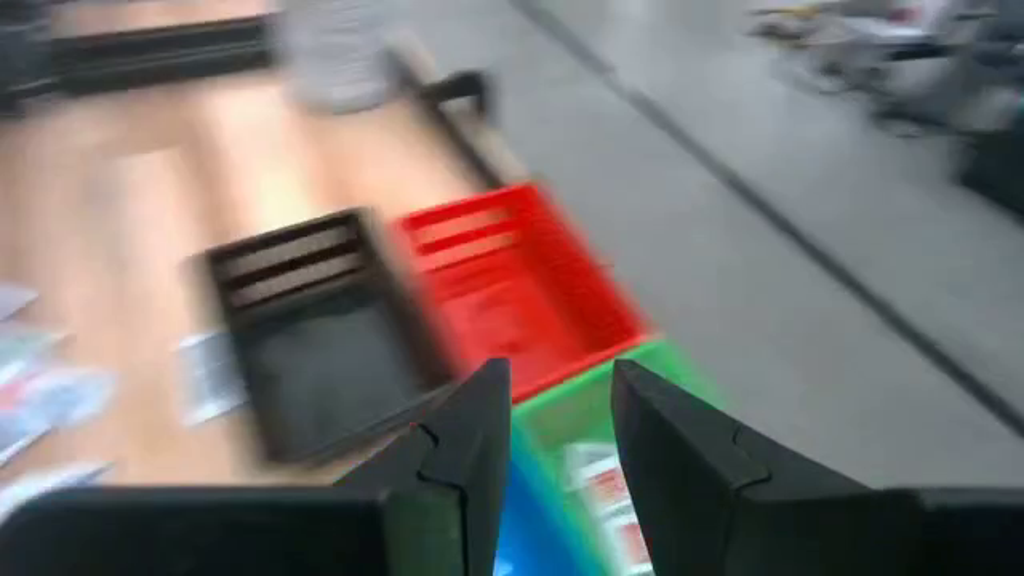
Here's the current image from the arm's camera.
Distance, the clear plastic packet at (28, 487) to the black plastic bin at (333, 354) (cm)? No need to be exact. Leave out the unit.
17

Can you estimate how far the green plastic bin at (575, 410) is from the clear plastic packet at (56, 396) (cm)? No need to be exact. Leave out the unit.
31

